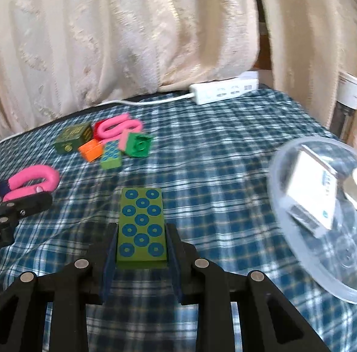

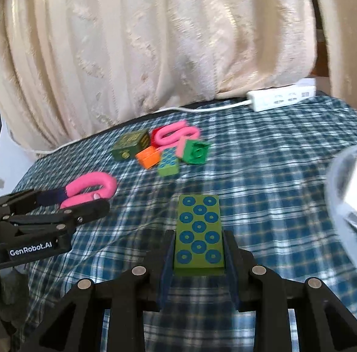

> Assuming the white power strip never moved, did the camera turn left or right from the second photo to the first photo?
Right
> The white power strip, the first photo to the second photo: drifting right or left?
Right
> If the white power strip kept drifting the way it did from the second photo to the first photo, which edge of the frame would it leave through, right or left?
Left
